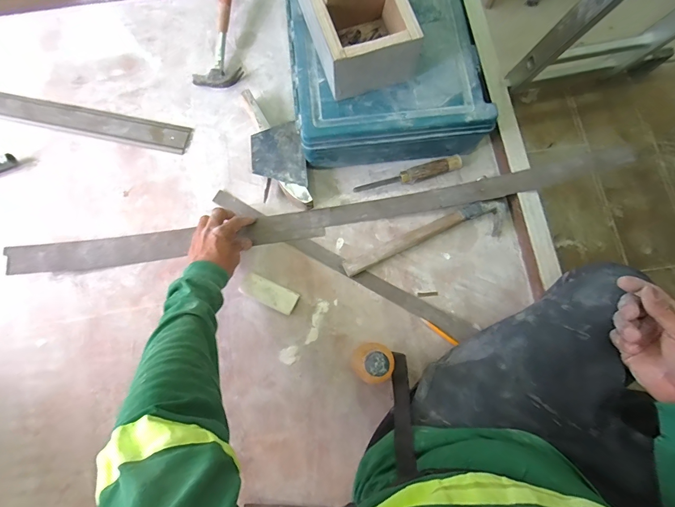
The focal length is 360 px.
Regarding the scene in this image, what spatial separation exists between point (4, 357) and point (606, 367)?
95.5 centimetres

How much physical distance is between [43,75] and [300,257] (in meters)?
0.708

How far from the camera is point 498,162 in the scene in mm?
686

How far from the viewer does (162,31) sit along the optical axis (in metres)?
0.804

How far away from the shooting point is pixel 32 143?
0.726 m

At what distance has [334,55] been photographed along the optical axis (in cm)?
51.8

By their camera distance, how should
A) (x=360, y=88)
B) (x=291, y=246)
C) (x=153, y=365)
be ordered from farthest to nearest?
1. (x=291, y=246)
2. (x=360, y=88)
3. (x=153, y=365)

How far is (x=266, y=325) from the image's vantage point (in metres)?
0.627

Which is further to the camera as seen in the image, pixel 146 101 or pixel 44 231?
pixel 146 101

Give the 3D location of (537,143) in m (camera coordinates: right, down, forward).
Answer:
(0.641, -0.353, 1.140)

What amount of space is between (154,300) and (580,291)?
692 millimetres

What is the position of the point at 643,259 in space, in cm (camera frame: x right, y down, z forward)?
(90.6, 1.9, 105.5)

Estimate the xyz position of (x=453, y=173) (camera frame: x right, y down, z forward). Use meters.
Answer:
(0.225, -0.155, 0.692)

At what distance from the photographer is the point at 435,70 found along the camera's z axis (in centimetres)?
60.5

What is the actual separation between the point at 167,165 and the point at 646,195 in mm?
1282

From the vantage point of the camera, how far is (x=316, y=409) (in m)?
0.594

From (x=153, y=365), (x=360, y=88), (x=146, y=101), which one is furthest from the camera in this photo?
(x=146, y=101)

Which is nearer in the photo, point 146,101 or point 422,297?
point 422,297

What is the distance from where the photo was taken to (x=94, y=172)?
71.4cm

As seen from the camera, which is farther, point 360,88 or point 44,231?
point 44,231

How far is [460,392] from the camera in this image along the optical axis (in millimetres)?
470

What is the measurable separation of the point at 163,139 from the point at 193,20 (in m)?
0.313

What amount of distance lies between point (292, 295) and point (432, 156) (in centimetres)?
37.5
